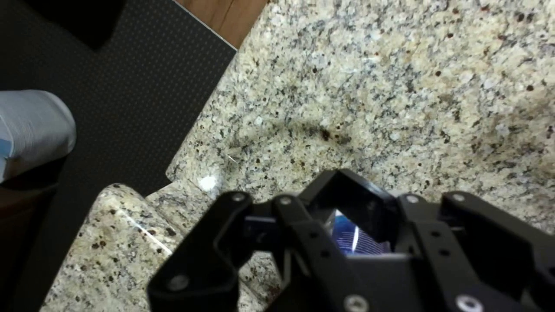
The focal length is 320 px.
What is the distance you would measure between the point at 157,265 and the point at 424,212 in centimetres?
25.6

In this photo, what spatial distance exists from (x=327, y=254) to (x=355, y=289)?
16 mm

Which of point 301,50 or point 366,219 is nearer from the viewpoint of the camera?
point 366,219

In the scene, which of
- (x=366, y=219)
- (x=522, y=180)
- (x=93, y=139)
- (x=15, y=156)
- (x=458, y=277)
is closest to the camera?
(x=458, y=277)

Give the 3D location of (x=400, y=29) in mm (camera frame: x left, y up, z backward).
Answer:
(-111, 117, -292)

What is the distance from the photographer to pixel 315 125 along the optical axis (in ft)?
1.105

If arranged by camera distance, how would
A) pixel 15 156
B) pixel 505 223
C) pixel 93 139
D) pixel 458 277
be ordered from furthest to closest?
pixel 93 139, pixel 15 156, pixel 505 223, pixel 458 277

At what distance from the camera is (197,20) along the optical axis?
3.945 ft

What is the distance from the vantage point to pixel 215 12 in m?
1.190

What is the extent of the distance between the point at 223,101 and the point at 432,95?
216 millimetres

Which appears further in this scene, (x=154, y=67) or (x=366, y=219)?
(x=154, y=67)

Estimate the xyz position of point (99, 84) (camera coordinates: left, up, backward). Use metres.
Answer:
(0.796, 0.322, -1.413)

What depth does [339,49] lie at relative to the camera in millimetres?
312

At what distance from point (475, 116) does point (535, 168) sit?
7.0cm

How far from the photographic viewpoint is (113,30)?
4.319ft

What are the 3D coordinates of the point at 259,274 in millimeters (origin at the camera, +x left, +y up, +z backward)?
(21, -127, -344)

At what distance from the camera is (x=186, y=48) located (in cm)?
124.5

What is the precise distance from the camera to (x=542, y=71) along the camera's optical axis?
0.269 metres

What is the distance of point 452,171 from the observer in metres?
0.308

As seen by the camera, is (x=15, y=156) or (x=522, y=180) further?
(x=15, y=156)

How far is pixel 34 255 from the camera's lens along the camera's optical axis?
183.5 centimetres

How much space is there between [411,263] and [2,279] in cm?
245.1

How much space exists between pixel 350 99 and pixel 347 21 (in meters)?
0.073
